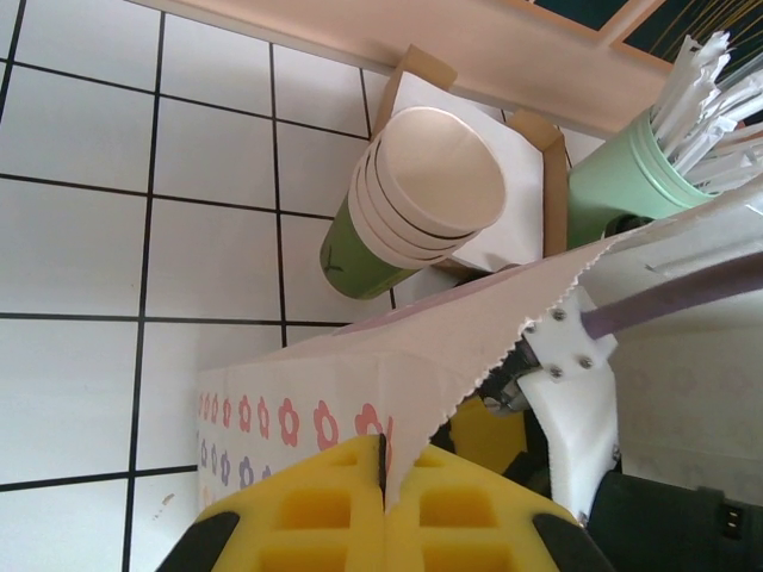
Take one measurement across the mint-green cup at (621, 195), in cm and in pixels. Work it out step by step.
True size: about 11.5 cm
Endpoints: (568, 233), (668, 162)
Size in the image = sqrt((668 - 568)^2 + (233 - 162)^2) = 123 px
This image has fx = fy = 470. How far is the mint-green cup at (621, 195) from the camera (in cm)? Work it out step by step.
Depth = focal length * true size / size in the image = 470 * 11.5 / 123 = 43.9 cm
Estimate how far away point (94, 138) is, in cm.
35.6
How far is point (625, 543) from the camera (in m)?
0.14
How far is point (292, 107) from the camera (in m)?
0.45
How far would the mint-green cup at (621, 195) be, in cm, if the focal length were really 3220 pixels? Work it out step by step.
Depth = focal length * true size / size in the image = 3220 * 11.5 / 123 = 301.1 cm
